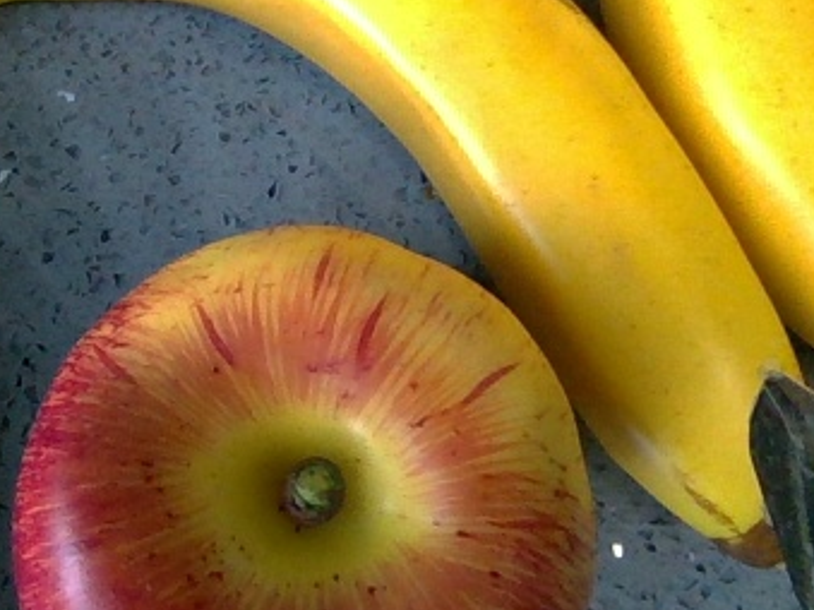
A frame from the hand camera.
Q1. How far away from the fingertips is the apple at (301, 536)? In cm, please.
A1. 1.7 cm

